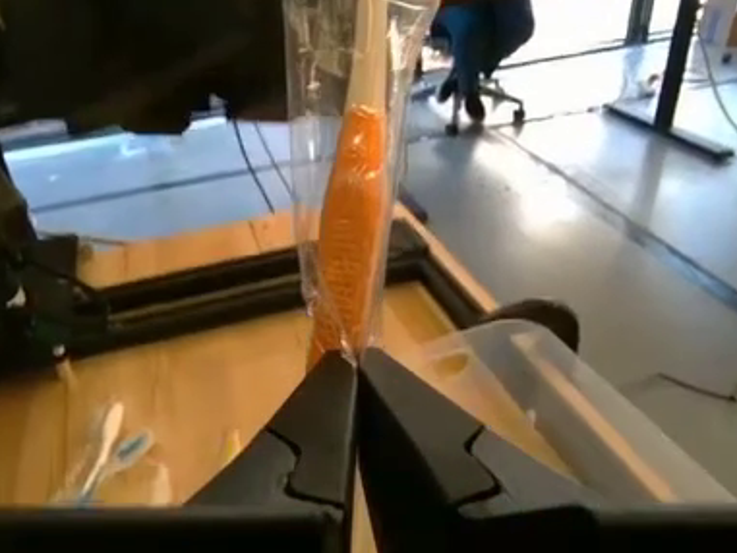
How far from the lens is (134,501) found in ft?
1.249

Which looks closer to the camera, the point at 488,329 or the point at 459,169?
the point at 488,329

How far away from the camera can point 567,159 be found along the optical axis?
2.927 metres

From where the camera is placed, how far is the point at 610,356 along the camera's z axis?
5.917 ft

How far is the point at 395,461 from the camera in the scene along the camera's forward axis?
78 millimetres

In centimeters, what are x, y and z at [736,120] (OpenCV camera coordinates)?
(175.8, -75.2, 318.1)

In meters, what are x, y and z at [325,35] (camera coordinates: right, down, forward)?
(-0.008, -0.042, 0.108)

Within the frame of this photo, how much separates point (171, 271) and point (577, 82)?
3.643 meters

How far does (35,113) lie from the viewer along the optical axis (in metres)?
0.166

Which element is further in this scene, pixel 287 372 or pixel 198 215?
pixel 198 215

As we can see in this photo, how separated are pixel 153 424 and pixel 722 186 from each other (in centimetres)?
272.9

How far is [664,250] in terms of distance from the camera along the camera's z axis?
88.71 inches

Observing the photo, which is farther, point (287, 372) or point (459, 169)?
point (459, 169)

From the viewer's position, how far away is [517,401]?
441 millimetres

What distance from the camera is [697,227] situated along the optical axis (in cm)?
236.8

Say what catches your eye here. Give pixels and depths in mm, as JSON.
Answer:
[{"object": "toothbrush", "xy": [347, 205], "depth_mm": 104}]

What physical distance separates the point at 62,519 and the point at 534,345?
41.5 cm

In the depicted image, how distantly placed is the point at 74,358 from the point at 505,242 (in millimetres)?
1992
